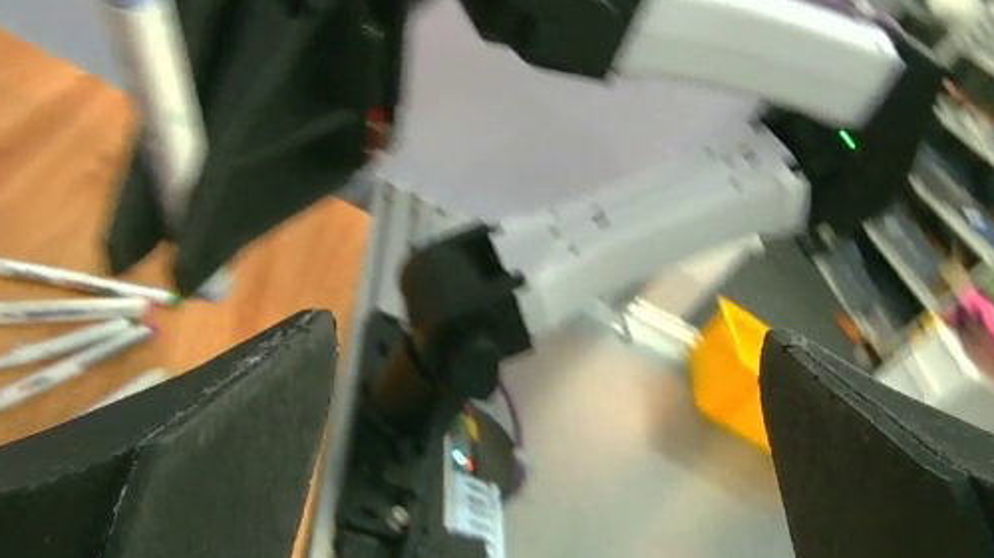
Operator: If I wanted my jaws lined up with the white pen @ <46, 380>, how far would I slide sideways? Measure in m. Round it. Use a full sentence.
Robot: Taken left-right from the claw, the white pen @ <46, 380> is located 0.26 m to the left.
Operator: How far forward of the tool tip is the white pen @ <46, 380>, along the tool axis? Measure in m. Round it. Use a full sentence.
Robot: In the pointing direction, the distance still to close between the jaws and the white pen @ <46, 380> is 0.11 m.
